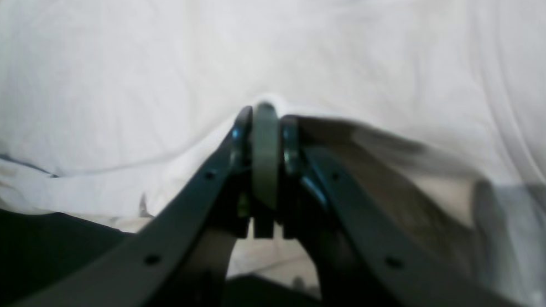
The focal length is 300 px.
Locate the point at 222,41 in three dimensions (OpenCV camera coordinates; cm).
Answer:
(-3.7, -8.2, 22.1)

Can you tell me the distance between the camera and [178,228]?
0.066 metres

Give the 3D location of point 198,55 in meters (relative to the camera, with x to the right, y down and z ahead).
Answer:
(-0.057, -0.076, 0.233)

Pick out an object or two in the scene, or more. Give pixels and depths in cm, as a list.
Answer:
- T-shirt (250, 36): 20.8 cm

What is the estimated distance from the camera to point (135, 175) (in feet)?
0.875

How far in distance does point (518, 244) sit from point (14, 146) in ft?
1.784

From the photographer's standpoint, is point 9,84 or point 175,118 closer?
point 175,118

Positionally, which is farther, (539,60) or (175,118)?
(175,118)

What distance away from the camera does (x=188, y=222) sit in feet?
0.223

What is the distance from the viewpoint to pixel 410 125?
0.508 ft

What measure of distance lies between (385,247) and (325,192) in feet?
0.074

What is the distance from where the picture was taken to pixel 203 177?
0.276ft

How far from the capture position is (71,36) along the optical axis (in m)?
0.328

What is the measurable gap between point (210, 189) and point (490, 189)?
131mm

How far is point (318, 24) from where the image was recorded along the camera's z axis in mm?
182

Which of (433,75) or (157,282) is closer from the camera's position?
(157,282)

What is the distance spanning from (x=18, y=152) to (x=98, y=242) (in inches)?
9.30

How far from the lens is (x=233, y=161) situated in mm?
90
